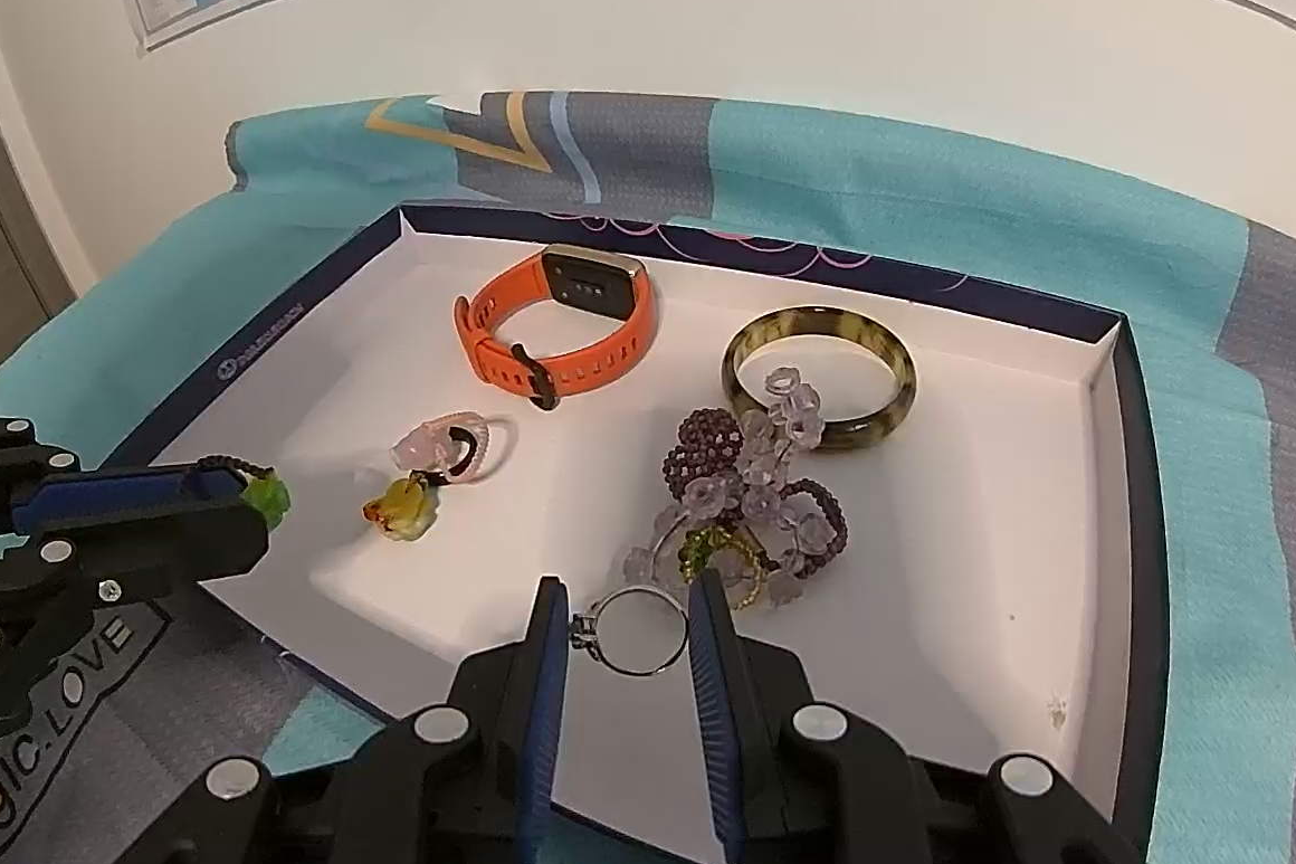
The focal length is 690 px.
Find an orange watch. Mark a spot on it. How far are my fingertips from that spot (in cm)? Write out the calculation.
Where the fingertips would meet: at (629, 616), depth ≈ 12.9 cm
Orange watch: at (598, 282), depth ≈ 24.4 cm
Forward = object depth - fingertip depth = 24.4 - 12.9 = 11.5 cm
Right of the fingertips ≈ -1.0 cm
Down from the fingertips ≈ -8.9 cm
Distance = √(forward² + right² + down²) = √(11.5² + (-1.0)² + (-8.9)²) = 14.6 cm
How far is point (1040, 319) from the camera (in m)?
0.193
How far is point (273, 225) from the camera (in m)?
0.397
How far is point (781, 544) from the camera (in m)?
0.161
